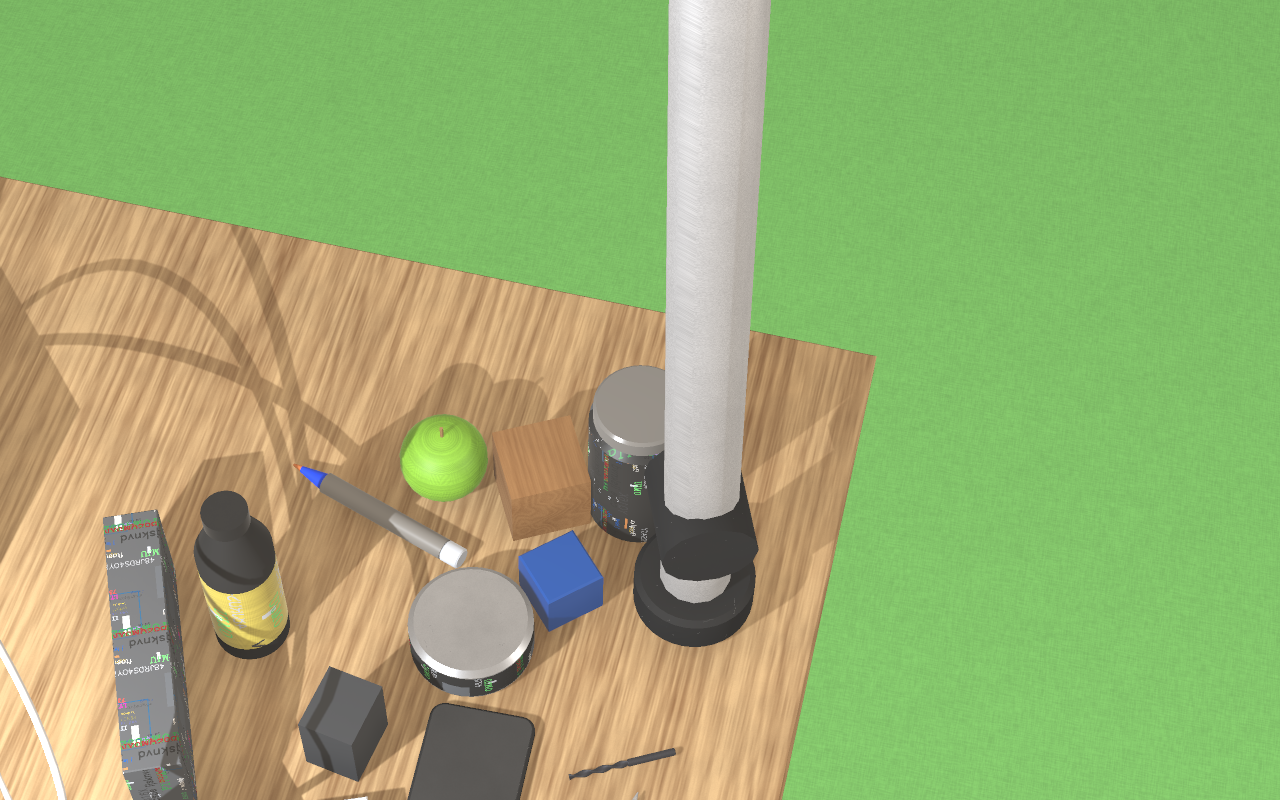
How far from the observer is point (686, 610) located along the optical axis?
1540 mm

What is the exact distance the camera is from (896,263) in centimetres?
265.7

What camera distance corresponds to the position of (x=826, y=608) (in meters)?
2.40

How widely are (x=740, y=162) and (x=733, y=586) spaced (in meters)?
0.47

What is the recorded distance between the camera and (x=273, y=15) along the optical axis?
2.85 m

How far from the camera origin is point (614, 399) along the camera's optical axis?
152.0 centimetres

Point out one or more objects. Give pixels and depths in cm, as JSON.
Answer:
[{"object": "marker", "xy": [386, 516], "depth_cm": 159.7}]

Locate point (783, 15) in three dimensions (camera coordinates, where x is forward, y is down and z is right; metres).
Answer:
(2.868, -0.484, 0.181)

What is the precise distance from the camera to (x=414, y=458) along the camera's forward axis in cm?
158.5

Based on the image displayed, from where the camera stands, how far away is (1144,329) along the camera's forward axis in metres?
2.61

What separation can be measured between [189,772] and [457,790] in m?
0.17

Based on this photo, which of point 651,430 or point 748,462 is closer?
point 651,430

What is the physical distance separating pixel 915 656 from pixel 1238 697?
0.34 meters

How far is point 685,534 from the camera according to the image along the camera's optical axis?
1.45 m

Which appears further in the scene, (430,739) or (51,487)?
(51,487)

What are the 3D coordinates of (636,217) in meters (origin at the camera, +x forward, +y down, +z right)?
(2.684, -0.215, -0.004)

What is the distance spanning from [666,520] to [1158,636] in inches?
42.65

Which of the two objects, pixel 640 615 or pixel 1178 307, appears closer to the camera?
pixel 640 615
